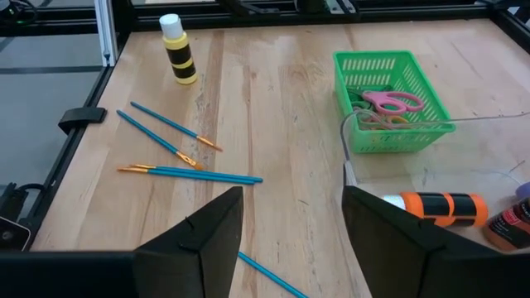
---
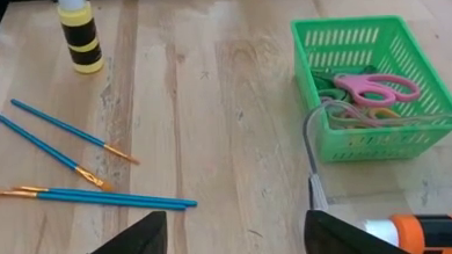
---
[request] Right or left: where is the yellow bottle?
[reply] left
